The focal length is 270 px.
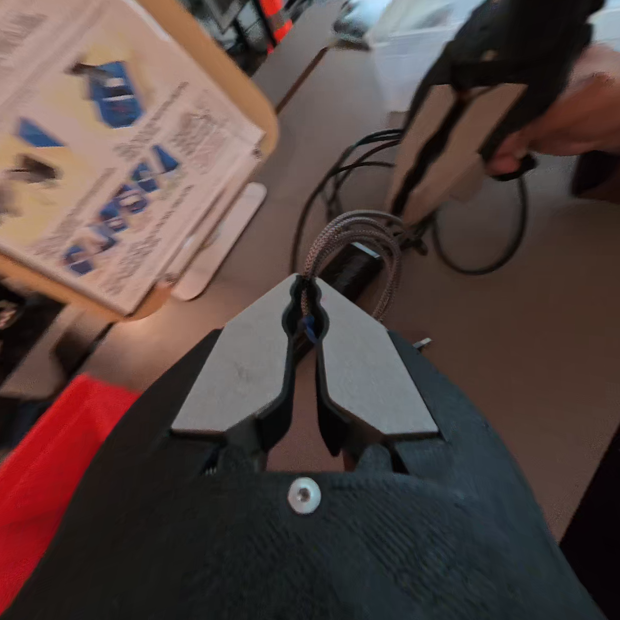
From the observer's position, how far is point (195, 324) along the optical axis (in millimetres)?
403

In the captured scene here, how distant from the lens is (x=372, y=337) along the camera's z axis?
3.64 inches

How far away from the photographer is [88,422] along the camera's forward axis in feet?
1.061

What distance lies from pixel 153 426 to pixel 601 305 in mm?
327

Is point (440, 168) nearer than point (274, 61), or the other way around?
point (440, 168)

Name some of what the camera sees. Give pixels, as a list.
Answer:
- braided cable (355, 231)

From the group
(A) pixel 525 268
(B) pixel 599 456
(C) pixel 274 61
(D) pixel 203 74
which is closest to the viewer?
(B) pixel 599 456

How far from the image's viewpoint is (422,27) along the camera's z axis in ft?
1.291

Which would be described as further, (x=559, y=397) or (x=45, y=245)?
(x=45, y=245)

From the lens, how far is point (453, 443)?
0.063m

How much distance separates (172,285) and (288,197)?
0.724 ft

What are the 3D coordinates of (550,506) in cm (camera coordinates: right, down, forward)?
(17.1, 14.0, 20.2)

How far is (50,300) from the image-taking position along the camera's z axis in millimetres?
2119

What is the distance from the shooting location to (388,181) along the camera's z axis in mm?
364

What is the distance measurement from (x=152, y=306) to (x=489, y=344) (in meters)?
0.364

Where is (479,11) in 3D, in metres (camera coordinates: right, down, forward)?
(0.112, -0.199, 0.180)

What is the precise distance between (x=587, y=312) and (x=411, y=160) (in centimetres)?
19.8

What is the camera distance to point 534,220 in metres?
0.277
